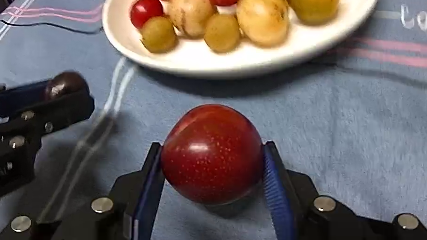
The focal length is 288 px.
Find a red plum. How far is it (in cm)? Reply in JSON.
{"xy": [211, 153], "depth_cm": 9.8}
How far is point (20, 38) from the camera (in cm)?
33.3
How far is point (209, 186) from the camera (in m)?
0.097
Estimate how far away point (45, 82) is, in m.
0.165
